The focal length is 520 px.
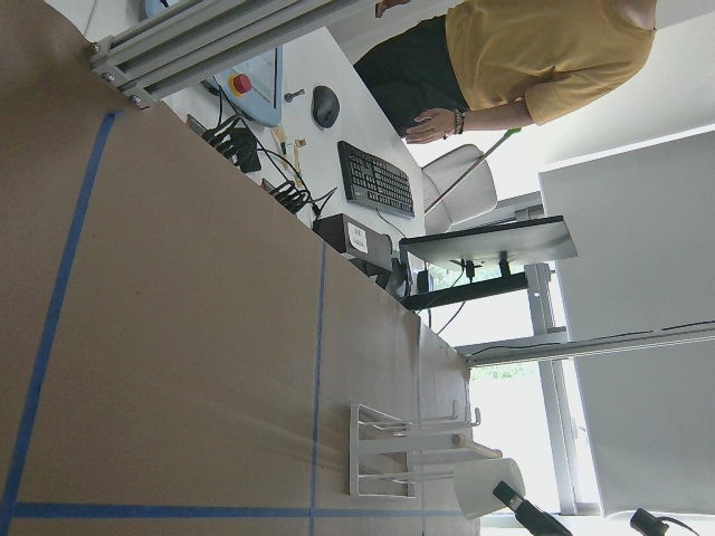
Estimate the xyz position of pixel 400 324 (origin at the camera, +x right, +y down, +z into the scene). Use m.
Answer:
(0.087, 0.110, 1.070)

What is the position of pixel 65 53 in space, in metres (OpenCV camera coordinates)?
(-0.259, -0.193, 0.458)

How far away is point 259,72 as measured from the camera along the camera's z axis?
900 millimetres

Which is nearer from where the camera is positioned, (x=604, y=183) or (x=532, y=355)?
(x=532, y=355)

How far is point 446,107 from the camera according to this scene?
162.8 cm

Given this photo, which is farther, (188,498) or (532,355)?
(532,355)

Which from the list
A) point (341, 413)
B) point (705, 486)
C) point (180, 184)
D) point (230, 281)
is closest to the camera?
point (180, 184)

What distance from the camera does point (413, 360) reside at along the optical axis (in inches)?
43.18

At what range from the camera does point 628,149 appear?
9.013 ft

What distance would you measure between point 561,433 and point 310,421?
2208 millimetres

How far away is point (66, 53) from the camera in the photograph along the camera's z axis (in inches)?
18.08

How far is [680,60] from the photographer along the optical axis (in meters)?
2.12

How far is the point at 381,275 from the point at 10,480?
933mm

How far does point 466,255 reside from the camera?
116.4cm

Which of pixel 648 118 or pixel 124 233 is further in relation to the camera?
pixel 648 118

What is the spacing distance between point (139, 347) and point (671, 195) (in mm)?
2769

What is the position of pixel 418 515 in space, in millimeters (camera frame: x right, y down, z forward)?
(112, 455, 966)

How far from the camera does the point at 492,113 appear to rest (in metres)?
1.60

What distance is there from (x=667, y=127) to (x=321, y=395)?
8.414 ft

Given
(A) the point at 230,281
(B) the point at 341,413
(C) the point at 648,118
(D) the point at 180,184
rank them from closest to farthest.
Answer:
(D) the point at 180,184
(A) the point at 230,281
(B) the point at 341,413
(C) the point at 648,118

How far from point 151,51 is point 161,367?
0.951ft

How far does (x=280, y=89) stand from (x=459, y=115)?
798mm

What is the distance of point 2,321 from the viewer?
1.213 feet
